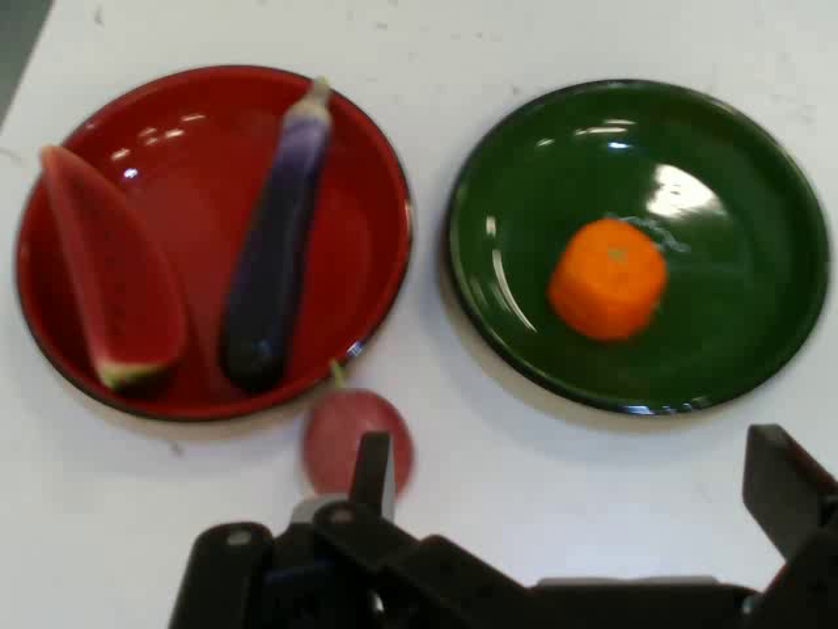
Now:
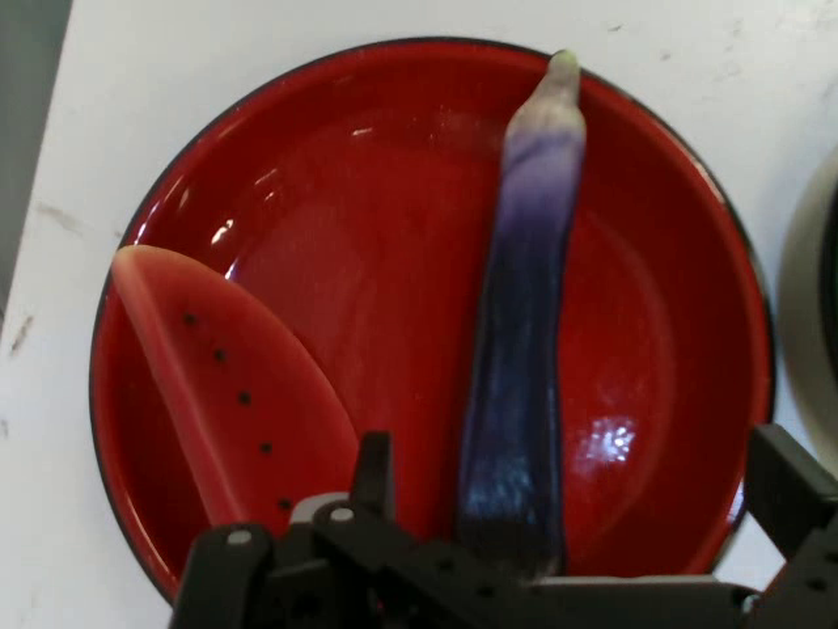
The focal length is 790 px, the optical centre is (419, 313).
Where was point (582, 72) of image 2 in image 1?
[332, 91]
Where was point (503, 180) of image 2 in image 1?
[279, 144]
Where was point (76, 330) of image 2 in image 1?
[11, 220]
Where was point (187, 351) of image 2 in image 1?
[75, 199]
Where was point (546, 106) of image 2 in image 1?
[306, 104]
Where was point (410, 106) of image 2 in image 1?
[241, 107]
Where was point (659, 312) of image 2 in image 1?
[367, 232]
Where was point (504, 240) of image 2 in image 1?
[274, 174]
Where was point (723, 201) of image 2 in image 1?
[397, 165]
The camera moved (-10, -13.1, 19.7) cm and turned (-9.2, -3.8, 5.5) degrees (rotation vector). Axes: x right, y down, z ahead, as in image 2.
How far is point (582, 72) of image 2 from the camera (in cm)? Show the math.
Same point in image 1: (332, 91)
Lens distortion: small
Corrected for the turn = (332, 91) rotated by (9.2, 3.8, -5.5) degrees = (353, -44)
Parallax in x = 353 - 582 = -229 px
Pixels from centre = 353 - 419 = -66 px
Depth = (focal length × move right - pixels from centre × move ahead) / parallax = (790 × (-10) - (-66) × 19.7) / (-229) = (-7900 - (-1300.2)) / (-229) = -6599.8 / (-229) = 28.8 cm
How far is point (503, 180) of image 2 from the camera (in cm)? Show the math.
Same point in image 1: (279, 144)
Lens distortion: small
Corrected for the turn = (279, 144) rotated by (9.2, 3.8, -5.5) degrees = (305, 21)
Parallax in x = 305 - 503 = -198 px
Pixels from centre = 305 - 419 = -114 px
Depth = (focal length × move right - pixels from centre × move ahead) / parallax = (790 × (-10) - (-114) × 19.7) / (-198) = (-7900 - (-2245.8)) / (-198) = -5654.2 / (-198) = 28.6 cm
